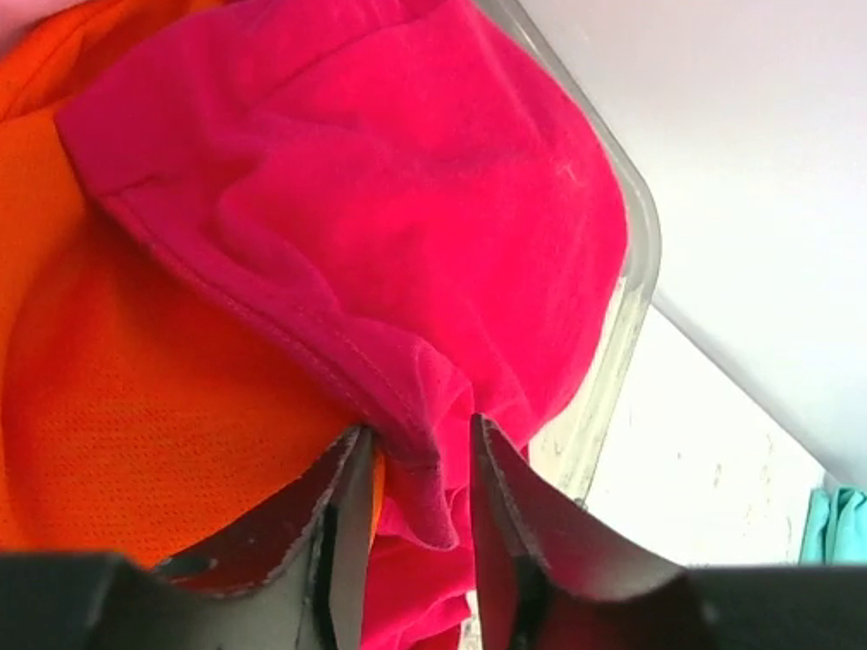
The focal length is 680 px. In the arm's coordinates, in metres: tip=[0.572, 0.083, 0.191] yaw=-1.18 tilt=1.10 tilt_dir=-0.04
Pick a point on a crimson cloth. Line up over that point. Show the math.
Crimson cloth: pixel (331, 148)
Where the gripper would land: (418, 432)
Offset right in the picture ≈ -0.001 m
Offset up in the picture ≈ 0.075 m
Picture right, in the arm's axes = (cos(yaw), sin(yaw)) = (cos(-1.18), sin(-1.18)) = (0.381, -0.925)
Picture up, in the arm's axes = (-sin(yaw), cos(yaw)) = (0.925, 0.381)
Move = offset right × picture right + offset up × picture up = -0.001 × (0.381, -0.925) + 0.075 × (0.925, 0.381) = (0.069, 0.029) m
Goal = tip + move = (0.572, 0.083) + (0.069, 0.029) = (0.641, 0.112) m
Length of the move = √(0.069² + 0.029²) = 0.075 m
Already lined up (within 0.02 m)? 0.075 ≥ 0.02, so no
